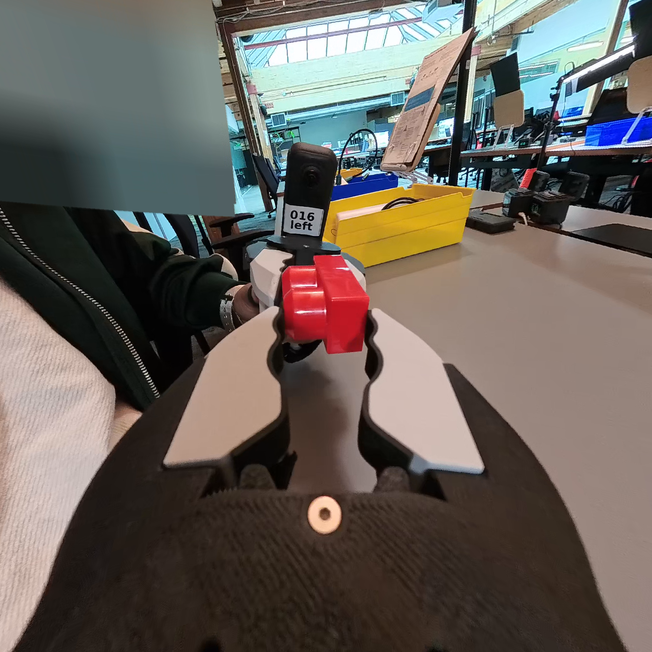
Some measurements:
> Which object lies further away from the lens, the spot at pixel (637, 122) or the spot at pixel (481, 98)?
spot at pixel (481, 98)
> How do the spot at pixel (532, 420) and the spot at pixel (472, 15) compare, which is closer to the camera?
spot at pixel (532, 420)
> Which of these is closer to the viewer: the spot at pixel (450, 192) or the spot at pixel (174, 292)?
spot at pixel (174, 292)
